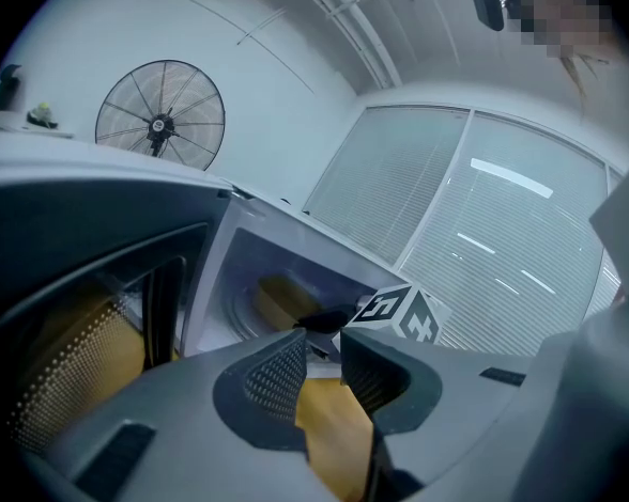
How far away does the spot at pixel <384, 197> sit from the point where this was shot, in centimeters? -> The camera is 104.3 centimeters from the spot at pixel <384, 197>.
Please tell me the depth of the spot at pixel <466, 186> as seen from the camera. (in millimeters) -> It's 677 millimeters away.
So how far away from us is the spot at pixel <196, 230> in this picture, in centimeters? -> The spot at pixel <196, 230> sits about 8.1 centimeters away.
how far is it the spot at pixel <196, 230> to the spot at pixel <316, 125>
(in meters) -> Estimated: 1.753 meters.
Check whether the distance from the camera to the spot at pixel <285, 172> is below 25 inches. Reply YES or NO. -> NO
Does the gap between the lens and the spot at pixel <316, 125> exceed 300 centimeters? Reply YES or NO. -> NO
